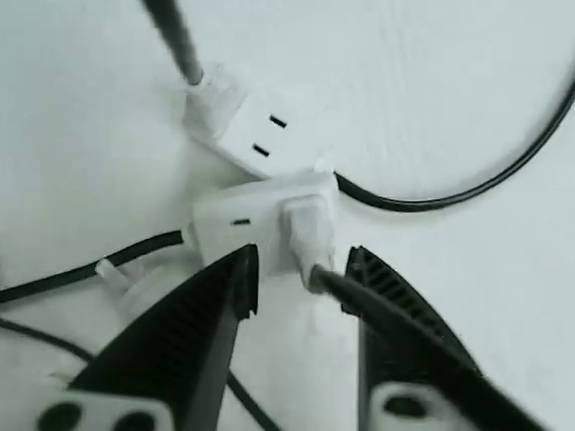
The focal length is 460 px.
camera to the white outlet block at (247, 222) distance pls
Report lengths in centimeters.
That's 15.0 cm.
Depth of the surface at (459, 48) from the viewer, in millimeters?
Around 173 mm.
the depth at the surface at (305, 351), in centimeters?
It's 17.9 cm away.
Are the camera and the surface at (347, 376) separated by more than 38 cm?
no
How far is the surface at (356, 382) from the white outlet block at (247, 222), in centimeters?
Roughly 7.7 cm in a straight line.
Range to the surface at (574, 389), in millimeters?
Maybe 167 mm.
